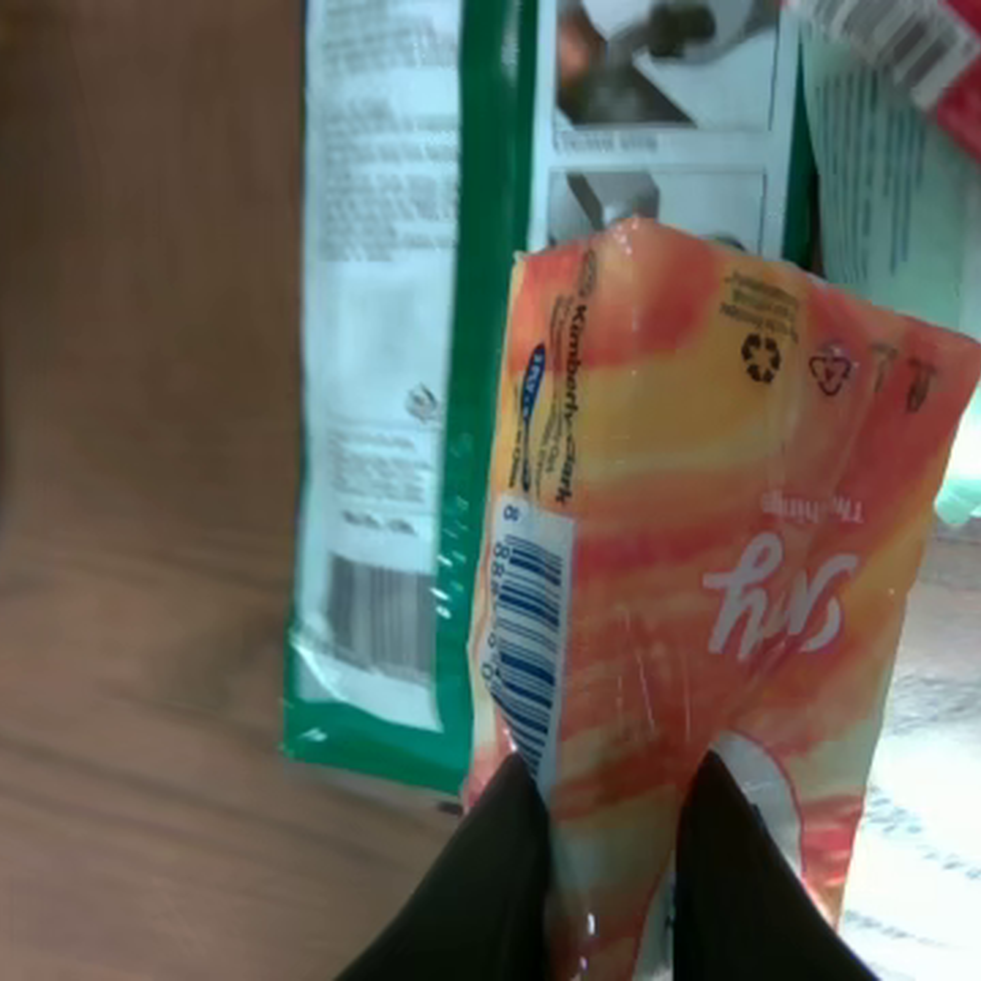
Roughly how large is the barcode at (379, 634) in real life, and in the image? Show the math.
True size: about 2.9 cm
Endpoints: (378, 672), (382, 569)
Apparent size = sqrt((382 - 378)^2 + (672 - 569)^2) = 103 px
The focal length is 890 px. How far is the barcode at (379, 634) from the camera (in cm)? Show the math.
Depth = focal length * true size / apparent size = 890 * 2.9 / 103 = 25.1 cm
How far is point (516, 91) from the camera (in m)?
0.206
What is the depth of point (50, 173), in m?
0.283
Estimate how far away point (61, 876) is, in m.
0.333
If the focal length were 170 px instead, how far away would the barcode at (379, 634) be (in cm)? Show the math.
Depth = focal length * true size / apparent size = 170 * 2.9 / 103 = 4.8 cm
